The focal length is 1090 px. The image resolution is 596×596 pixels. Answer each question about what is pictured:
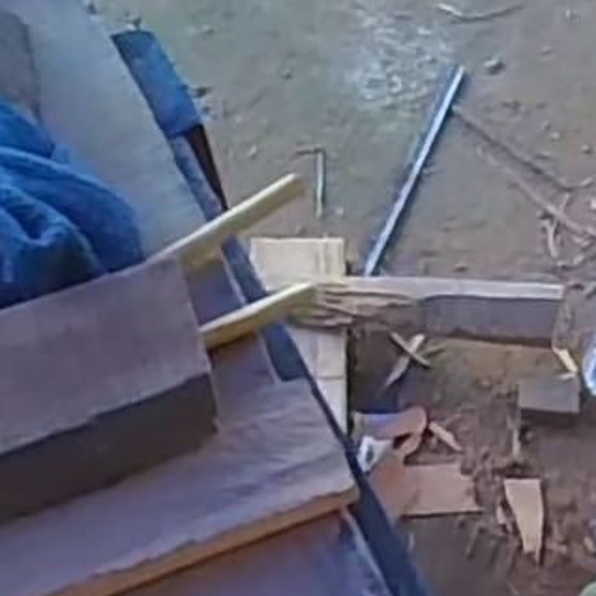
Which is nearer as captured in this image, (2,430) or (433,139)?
(2,430)

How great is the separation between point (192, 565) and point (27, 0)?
0.300m

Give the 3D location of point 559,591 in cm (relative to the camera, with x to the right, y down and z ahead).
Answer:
(24.4, 27.0, 102.5)

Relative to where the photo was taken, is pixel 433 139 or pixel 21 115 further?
pixel 433 139

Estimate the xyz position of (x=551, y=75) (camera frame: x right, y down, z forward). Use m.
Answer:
(0.318, -0.278, 1.322)

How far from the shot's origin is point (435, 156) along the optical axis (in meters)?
1.277

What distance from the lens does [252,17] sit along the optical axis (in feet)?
4.755

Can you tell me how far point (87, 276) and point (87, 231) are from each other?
0.021 m

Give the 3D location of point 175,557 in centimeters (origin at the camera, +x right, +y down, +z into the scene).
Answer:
(-3.9, 8.5, 37.9)

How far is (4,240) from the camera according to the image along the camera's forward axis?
16.03 inches

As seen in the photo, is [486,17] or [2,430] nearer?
[2,430]

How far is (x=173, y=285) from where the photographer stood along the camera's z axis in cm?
40.2

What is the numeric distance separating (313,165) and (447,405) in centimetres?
34.3

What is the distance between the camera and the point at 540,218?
122.1cm

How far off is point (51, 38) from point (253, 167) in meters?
0.805

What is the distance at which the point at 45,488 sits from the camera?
383 mm

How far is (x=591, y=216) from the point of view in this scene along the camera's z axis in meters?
1.213

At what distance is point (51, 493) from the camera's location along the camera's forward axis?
15.13 inches

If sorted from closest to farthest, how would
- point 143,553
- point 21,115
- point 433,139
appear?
point 143,553 → point 21,115 → point 433,139

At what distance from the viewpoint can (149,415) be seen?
0.384 m

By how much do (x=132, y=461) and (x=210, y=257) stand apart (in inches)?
3.72

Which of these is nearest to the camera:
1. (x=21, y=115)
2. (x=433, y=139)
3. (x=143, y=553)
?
(x=143, y=553)

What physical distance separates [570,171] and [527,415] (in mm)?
311
